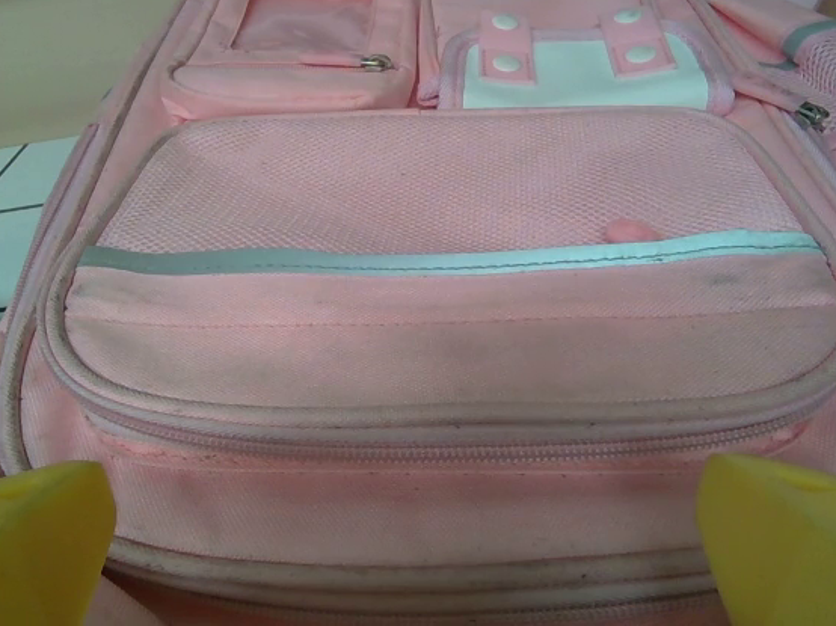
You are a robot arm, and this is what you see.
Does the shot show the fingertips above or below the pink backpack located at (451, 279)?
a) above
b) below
b
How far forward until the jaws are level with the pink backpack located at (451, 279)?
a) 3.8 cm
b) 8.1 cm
b
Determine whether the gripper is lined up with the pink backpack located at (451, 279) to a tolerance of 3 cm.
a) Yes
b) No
a
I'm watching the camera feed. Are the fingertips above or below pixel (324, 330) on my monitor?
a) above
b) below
b
